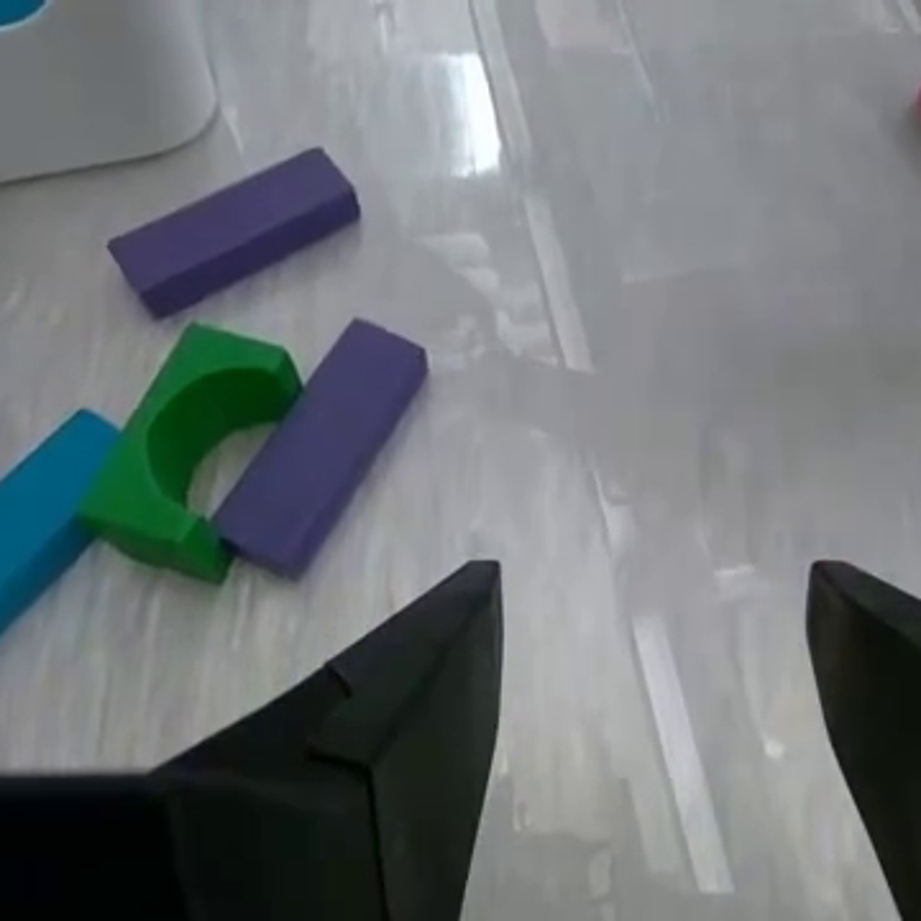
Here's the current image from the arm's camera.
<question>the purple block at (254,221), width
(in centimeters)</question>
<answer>2.7 centimeters</answer>
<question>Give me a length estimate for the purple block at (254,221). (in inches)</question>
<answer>3.0 inches</answer>
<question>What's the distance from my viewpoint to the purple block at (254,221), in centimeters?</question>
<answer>26.8 centimeters</answer>
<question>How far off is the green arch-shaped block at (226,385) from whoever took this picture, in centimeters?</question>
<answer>22.7 centimeters</answer>
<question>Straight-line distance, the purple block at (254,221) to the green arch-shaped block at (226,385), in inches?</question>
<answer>2.7 inches</answer>
